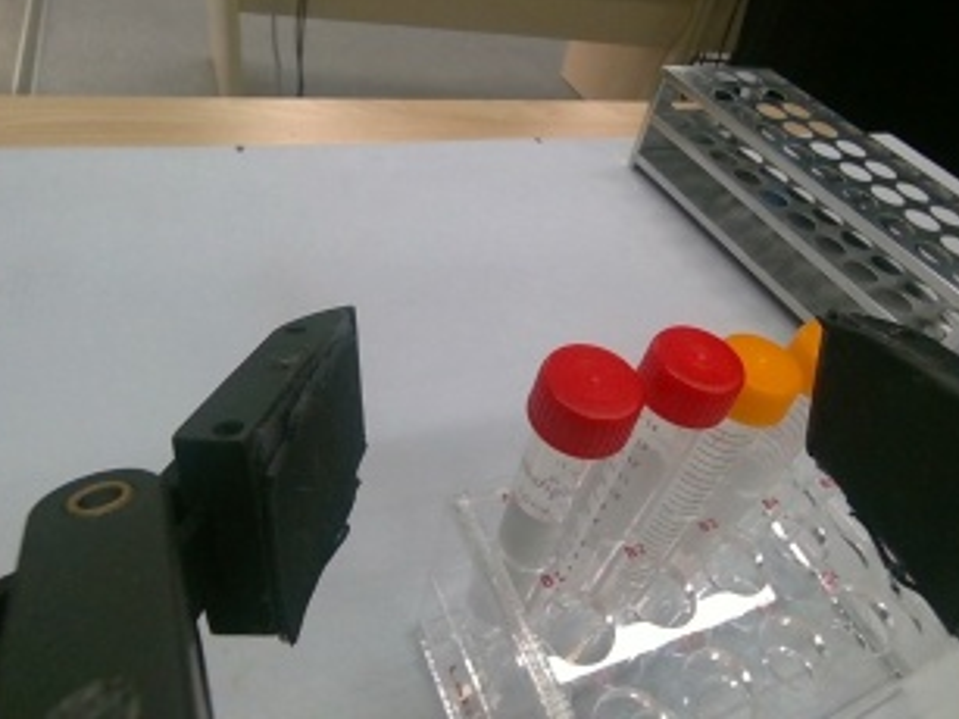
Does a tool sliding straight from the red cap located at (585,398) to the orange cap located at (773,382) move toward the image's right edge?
yes
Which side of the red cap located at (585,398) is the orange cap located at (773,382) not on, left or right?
left
